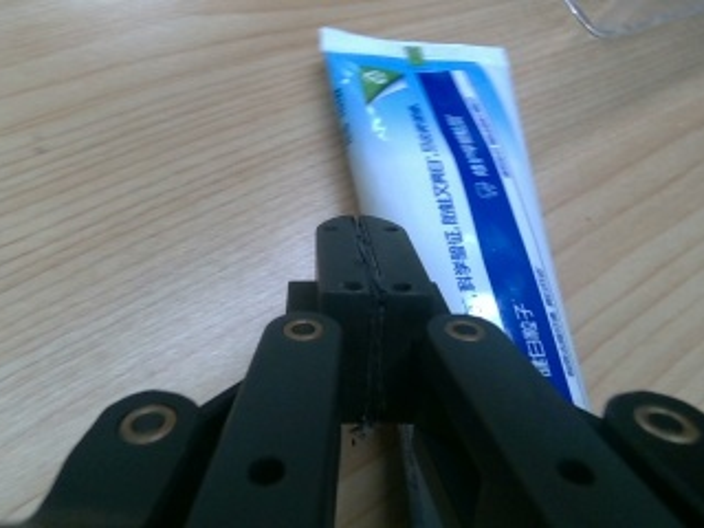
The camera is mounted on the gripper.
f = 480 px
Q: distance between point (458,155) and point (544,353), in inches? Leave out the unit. 2.3
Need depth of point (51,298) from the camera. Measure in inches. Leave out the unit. 4.3
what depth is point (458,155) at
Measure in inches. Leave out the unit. 5.3
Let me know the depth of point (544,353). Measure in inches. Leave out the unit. 4.4
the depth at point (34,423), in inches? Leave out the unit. 4.0
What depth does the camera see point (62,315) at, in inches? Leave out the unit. 4.3
